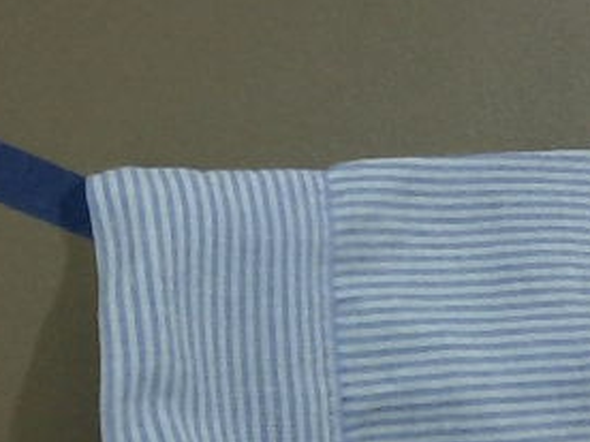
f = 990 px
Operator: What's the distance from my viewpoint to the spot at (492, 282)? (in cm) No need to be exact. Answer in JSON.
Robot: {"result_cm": 19}
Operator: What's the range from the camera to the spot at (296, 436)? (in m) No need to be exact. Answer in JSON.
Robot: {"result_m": 0.17}
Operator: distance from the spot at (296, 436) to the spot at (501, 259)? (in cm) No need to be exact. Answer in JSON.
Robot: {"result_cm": 6}
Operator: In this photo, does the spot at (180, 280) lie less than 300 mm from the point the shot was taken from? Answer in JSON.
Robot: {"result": true}
